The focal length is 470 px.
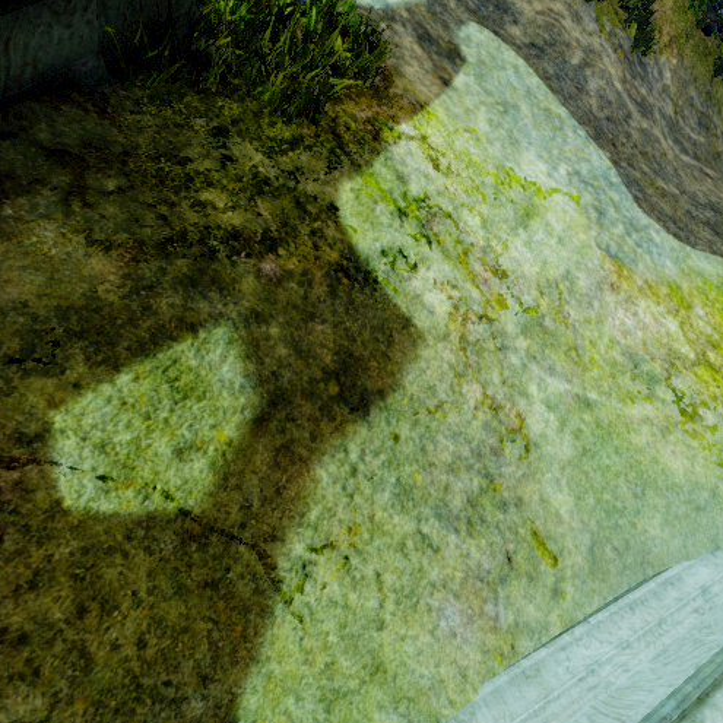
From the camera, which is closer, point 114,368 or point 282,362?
point 114,368

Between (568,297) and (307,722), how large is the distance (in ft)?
11.9

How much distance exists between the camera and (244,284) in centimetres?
236

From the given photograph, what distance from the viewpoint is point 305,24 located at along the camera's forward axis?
3933mm

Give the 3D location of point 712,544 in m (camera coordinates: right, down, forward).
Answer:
(2.58, 1.34, 3.21)

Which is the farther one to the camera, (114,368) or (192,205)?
(192,205)

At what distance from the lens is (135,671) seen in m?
1.59

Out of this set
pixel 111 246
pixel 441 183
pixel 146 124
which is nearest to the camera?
pixel 111 246

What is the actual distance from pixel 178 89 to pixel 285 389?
5.89 feet

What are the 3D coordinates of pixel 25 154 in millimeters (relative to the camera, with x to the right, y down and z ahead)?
(-1360, -833, 2046)

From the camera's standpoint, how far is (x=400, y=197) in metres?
3.45

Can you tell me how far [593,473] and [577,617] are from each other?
0.99 metres

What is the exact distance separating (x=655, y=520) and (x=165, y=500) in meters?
3.17

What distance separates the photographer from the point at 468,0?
6129 mm

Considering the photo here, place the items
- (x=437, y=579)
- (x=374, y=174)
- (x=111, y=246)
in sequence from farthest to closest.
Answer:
(x=374, y=174) > (x=437, y=579) > (x=111, y=246)

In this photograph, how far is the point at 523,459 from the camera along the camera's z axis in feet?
9.59

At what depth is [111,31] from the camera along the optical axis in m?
2.39

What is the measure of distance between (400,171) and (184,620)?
3.20 metres

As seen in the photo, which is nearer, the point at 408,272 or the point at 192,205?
the point at 192,205

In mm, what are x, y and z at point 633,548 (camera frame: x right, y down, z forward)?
(1833, 1263, 2970)

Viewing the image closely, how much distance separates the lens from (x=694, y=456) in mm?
3559

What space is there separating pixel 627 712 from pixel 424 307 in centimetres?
237

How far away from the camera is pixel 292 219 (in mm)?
2744
